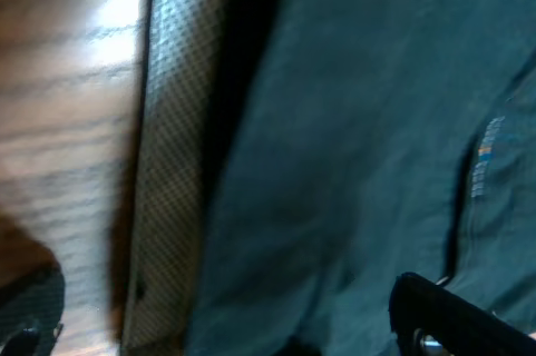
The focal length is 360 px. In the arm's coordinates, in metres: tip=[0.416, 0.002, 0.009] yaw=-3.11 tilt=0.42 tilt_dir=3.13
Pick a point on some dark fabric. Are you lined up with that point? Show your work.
Dark fabric: at (400, 162)
Spot straight below the gripper: (200, 237)
Gap right in the image ≈ 0.079 m
Gap up in the image ≈ 0.009 m
Image right, in the arm's axes = (cos(yaw), sin(yaw)) = (cos(-3.11), sin(-3.11)) = (-1.000, -0.032)
Image up, in the arm's axes = (-sin(yaw), cos(yaw)) = (0.032, -1.000)
Move = gap right * image right + gap up * image up = 0.079 * (-1.000, -0.032) + 0.009 * (0.032, -1.000) = (-0.079, -0.012) m
Goal = tip + move = (0.416, 0.002) + (-0.079, -0.012) = (0.337, -0.010) m
Length of the move = sqrt((-0.079)^2 + (-0.012)^2) = 0.080 m
Lined up (within 0.02 m)? 0.080 >= 0.02, so no
